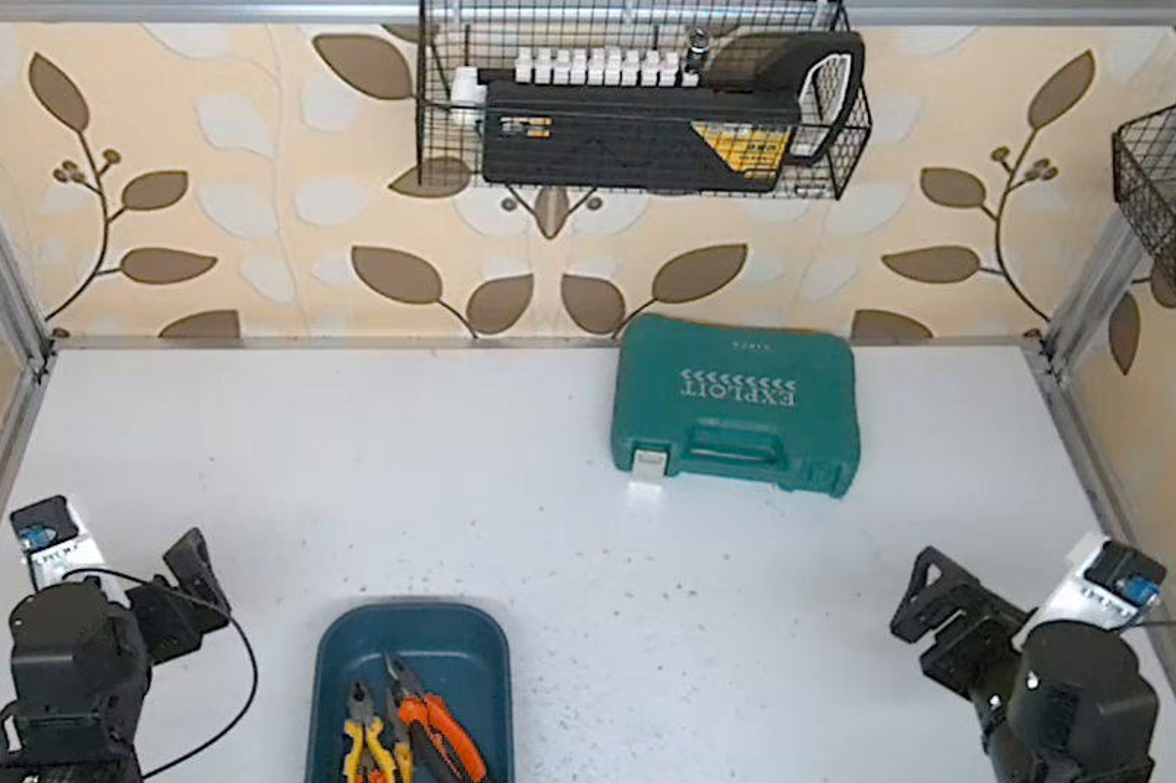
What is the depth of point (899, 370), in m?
1.218
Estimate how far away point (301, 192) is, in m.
1.114
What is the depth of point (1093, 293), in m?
1.193
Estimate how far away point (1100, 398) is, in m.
1.233
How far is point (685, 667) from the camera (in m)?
0.974
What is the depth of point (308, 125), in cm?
105.2
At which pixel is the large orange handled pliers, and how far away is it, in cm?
(437, 732), 91.5 cm
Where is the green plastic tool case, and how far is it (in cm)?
(691, 396), 112.2 cm
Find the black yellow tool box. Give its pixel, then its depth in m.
(732, 129), 0.853 m
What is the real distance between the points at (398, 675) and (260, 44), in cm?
58.5
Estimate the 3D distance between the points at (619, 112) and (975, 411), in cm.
59.3
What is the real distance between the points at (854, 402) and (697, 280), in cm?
21.6
